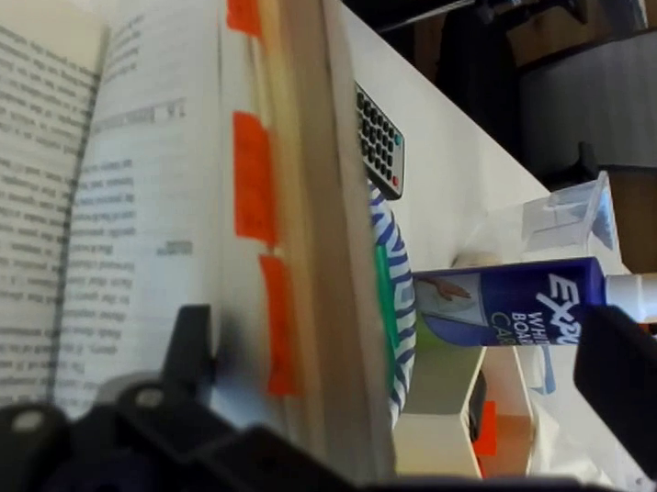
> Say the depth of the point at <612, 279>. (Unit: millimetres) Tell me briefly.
The distance between the lens and the point at <612, 279> is 401 millimetres.
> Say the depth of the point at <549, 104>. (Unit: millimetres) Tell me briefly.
The distance between the lens and the point at <549, 104> is 1863 millimetres.
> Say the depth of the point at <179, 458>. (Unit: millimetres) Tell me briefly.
The distance between the lens and the point at <179, 458> is 94 millimetres.
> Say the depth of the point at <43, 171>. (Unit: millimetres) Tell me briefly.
The distance between the lens and the point at <43, 171> is 229 millimetres.
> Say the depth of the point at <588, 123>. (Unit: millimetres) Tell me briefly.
The distance between the lens and the point at <588, 123> is 1795 millimetres.
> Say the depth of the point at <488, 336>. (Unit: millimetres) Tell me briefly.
The distance between the lens and the point at <488, 336> is 421 millimetres.
